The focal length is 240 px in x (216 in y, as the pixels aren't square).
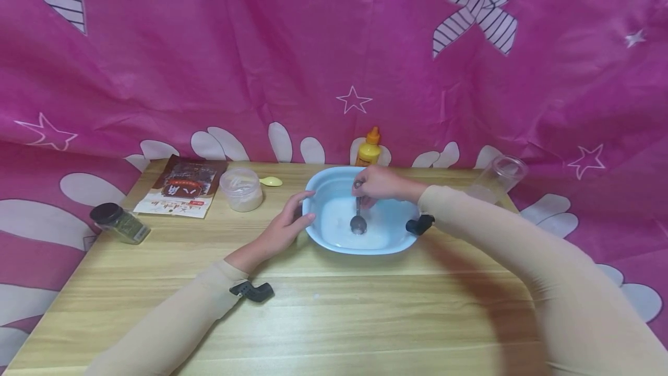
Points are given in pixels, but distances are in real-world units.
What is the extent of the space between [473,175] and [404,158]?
0.766 ft

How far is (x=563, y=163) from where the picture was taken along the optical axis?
523mm

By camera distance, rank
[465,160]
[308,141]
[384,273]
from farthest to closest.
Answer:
[465,160]
[308,141]
[384,273]

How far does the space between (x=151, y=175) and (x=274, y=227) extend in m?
0.399

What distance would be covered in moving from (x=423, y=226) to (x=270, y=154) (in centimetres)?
44.6

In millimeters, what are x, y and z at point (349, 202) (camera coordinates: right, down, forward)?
(22, 42, 627)

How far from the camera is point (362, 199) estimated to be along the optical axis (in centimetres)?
55.1

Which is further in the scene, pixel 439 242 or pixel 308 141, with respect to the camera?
pixel 308 141

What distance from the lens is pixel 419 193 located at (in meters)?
0.447

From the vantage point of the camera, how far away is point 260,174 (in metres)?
0.664

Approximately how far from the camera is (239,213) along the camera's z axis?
57.0 centimetres

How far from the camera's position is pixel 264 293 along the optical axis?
43.7cm

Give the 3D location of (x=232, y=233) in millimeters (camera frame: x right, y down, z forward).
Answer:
(-243, 114, 544)

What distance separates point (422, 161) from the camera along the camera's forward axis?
745 millimetres

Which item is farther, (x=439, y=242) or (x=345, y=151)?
(x=345, y=151)

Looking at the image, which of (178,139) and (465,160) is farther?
(465,160)

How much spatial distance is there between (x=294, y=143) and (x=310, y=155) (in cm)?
6.2

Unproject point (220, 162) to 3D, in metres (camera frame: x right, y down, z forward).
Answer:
(-0.332, -0.076, 0.668)

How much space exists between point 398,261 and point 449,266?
0.113 metres

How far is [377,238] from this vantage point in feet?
1.838

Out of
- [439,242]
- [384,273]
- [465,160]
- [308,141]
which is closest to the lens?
[384,273]

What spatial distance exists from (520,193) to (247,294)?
730mm

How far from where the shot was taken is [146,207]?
538 millimetres
